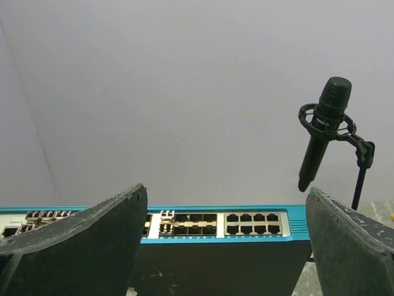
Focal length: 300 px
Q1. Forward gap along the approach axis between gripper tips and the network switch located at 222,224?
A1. I'd say 57 millimetres.

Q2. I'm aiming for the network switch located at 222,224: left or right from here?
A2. Hmm, left.

